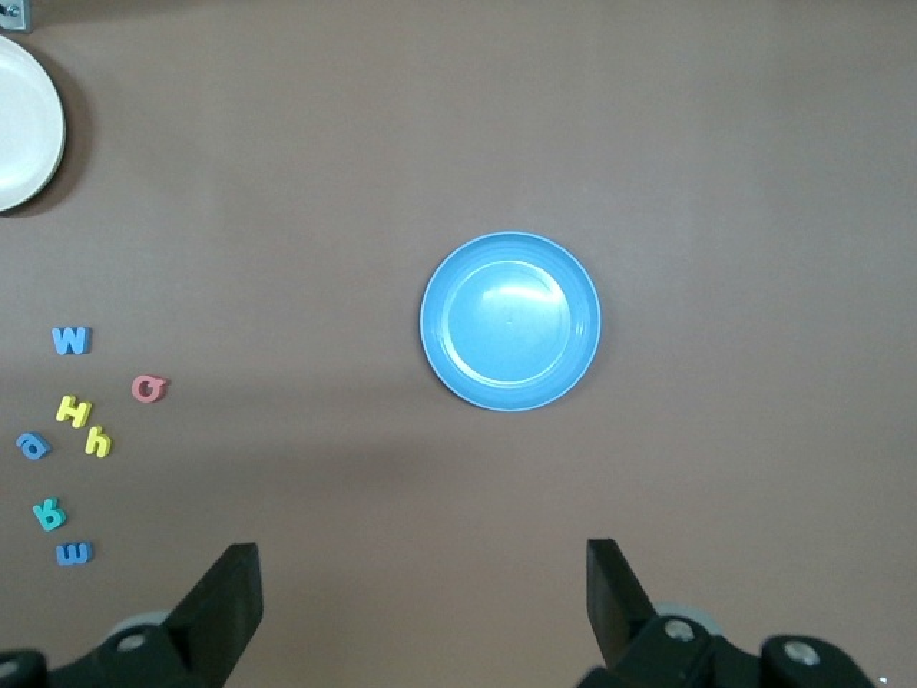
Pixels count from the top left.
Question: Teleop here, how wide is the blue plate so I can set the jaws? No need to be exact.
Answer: about 196 mm

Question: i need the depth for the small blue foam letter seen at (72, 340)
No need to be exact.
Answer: about 636 mm

